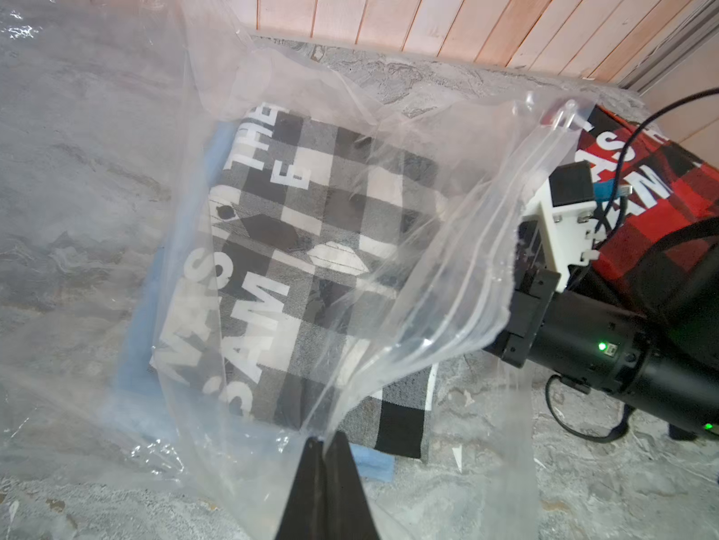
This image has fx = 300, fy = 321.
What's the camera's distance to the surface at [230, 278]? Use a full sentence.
Seen from the camera, the surface at [230, 278] lies at a depth of 21.8 centimetres.
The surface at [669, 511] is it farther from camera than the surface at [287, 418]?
Yep
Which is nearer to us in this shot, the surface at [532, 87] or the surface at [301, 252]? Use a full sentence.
Between the surface at [301, 252] and the surface at [532, 87], the nearer to the camera turns out to be the surface at [301, 252].
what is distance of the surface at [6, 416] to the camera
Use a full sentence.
From where the picture was taken, the surface at [6, 416] is about 17.9 centimetres away.
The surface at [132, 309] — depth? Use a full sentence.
The distance from the camera to the surface at [132, 309] is 22.7 centimetres.
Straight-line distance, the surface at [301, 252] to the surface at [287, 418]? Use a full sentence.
The Euclidean distance from the surface at [301, 252] to the surface at [287, 418] measures 11.5 centimetres.
